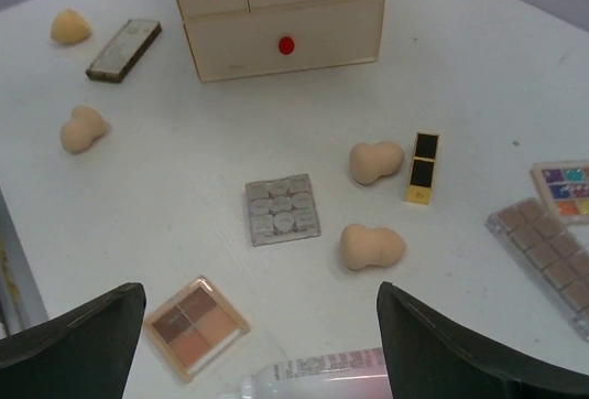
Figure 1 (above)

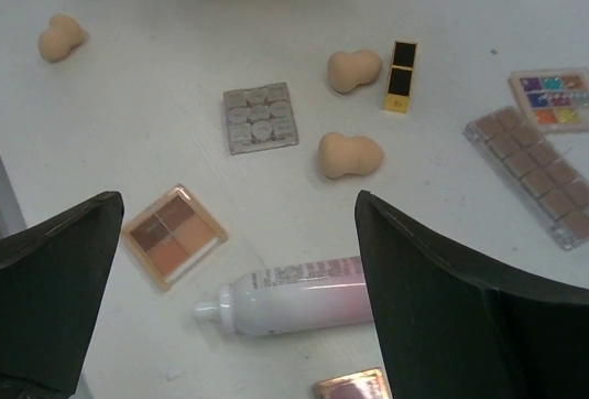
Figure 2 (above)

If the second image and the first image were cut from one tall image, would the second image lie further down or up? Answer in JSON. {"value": "down"}
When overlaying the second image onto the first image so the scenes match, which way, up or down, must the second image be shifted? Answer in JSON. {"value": "down"}
